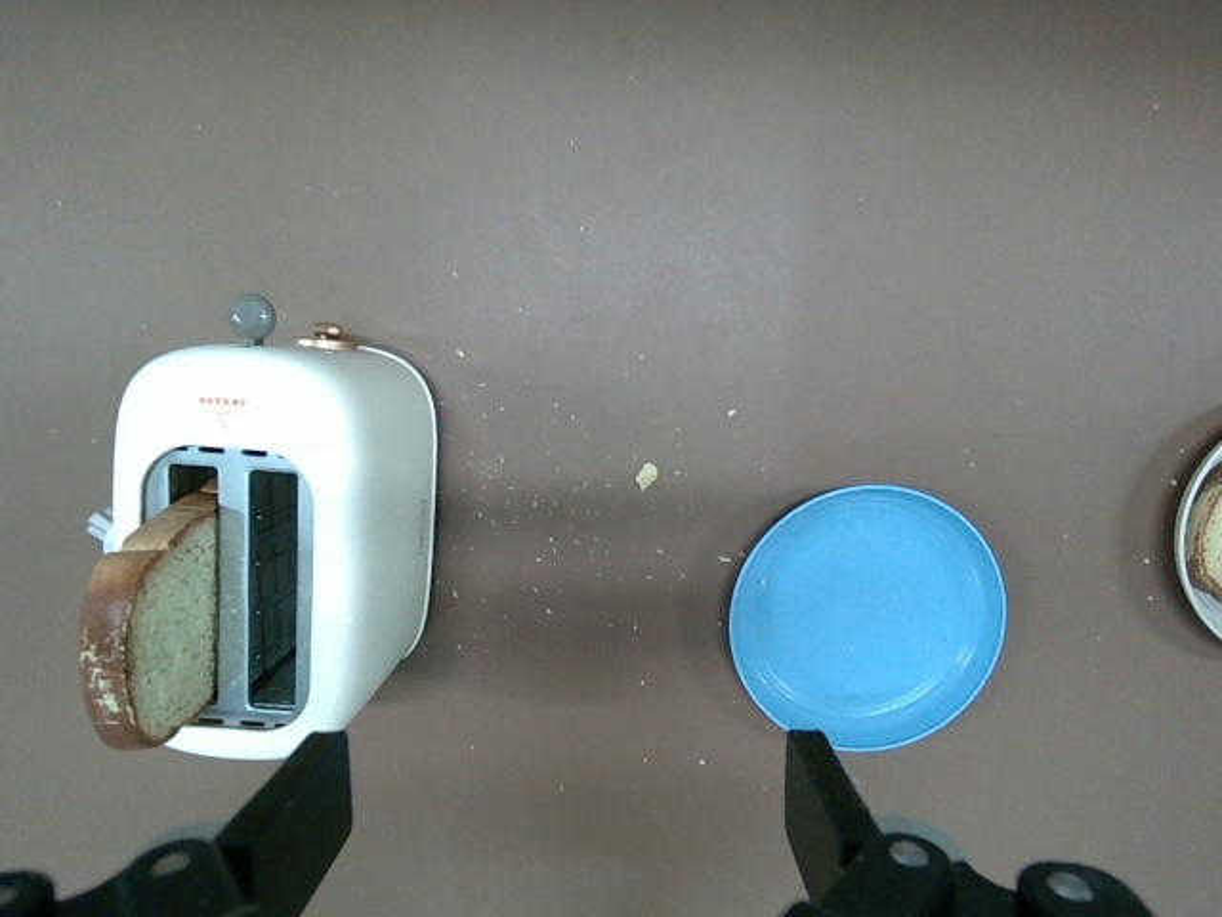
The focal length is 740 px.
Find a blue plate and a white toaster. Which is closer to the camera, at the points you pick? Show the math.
Blue plate: at (869, 616), depth ≈ 54.2 cm
White toaster: at (289, 461), depth ≈ 37.1 cm
Depths: 37.1 < 54.2
Answer: white toaster
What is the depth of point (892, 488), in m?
0.513
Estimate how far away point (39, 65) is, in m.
0.496
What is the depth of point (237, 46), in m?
0.494
